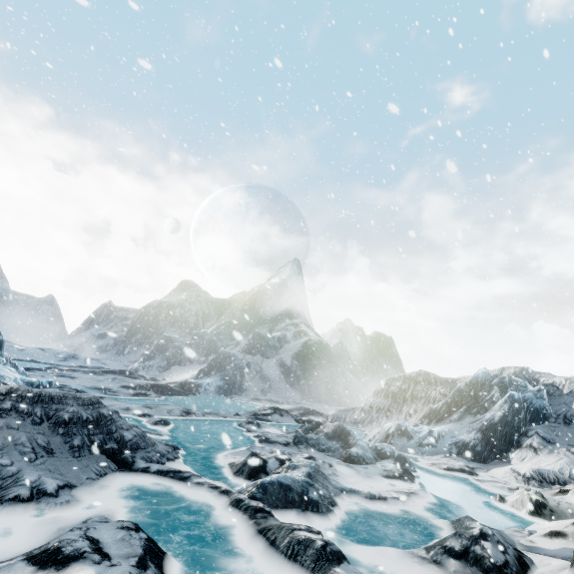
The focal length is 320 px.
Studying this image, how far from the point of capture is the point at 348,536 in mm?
6166

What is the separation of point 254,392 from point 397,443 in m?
28.5

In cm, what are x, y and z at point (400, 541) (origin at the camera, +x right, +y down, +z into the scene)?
(235, 532, 643)

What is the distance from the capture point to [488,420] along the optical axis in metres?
16.9

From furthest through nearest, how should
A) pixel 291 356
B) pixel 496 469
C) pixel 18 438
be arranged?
pixel 291 356, pixel 496 469, pixel 18 438

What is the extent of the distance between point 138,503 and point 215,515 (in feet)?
5.10

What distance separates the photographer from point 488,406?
61.1 feet

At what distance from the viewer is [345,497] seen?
25.5 ft

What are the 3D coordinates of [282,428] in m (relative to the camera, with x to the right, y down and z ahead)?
(-0.29, 8.19, 17.83)

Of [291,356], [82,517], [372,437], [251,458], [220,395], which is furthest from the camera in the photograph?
[291,356]

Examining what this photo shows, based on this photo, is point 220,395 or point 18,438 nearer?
point 18,438

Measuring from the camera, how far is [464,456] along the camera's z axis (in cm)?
1545

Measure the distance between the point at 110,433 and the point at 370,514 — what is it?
22.1 feet

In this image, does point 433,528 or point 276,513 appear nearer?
point 276,513

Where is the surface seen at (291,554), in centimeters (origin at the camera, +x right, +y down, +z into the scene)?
(7, 398, 457)

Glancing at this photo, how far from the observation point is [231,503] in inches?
244

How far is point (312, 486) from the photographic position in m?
7.19

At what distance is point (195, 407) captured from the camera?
80.7 ft

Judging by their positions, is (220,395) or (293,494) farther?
(220,395)

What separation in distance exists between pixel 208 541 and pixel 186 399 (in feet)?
84.5

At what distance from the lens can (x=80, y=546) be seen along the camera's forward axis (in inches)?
138

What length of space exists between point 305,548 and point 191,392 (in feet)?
103

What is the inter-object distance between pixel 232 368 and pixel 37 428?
3663cm
